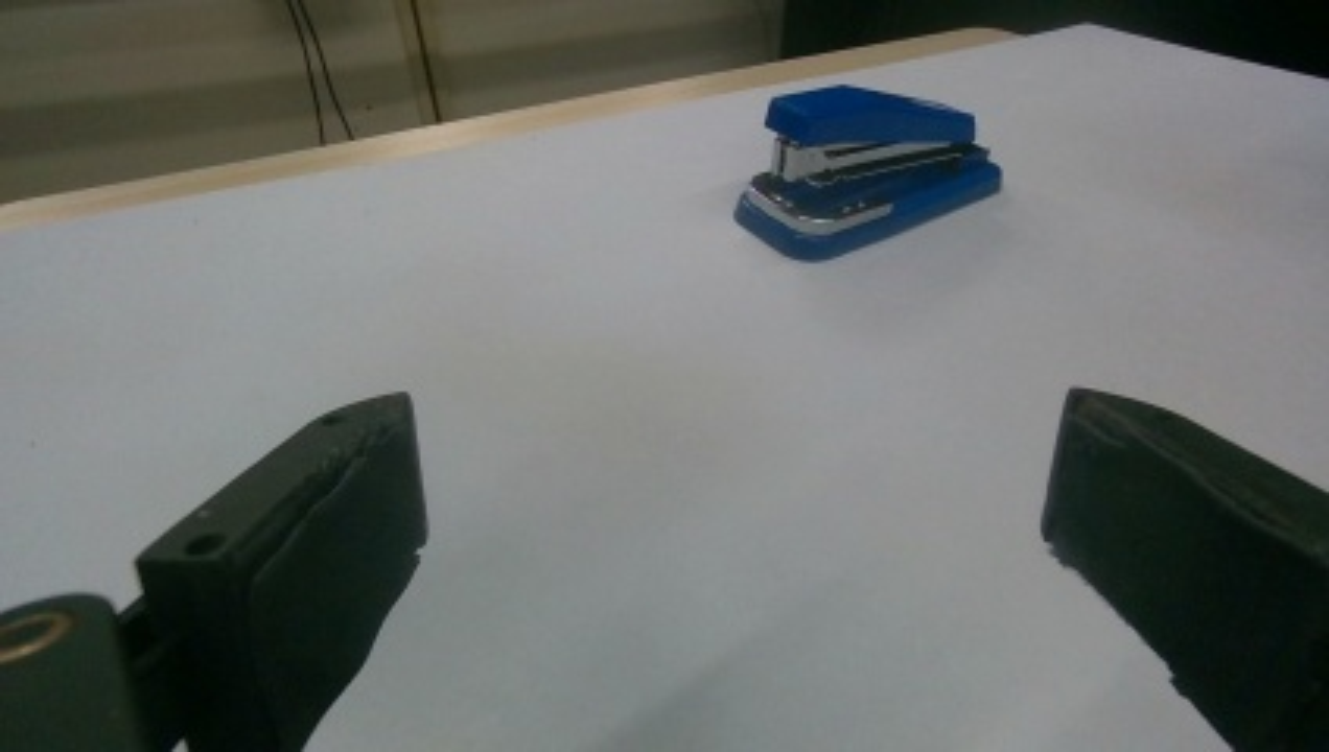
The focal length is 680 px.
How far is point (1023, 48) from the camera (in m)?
0.514
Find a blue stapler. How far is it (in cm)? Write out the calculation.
Location: (879, 164)
Edges: (737, 203), (965, 116)
Span in the image = sqrt((965 - 737)^2 + (203 - 116)^2) = 244 px
True span: about 11.2 cm
Distance from the camera = focal length * true span / span in the image = 680 * 11.2 / 244 = 31.2 cm
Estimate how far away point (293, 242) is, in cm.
29.9
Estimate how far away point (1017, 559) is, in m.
0.176
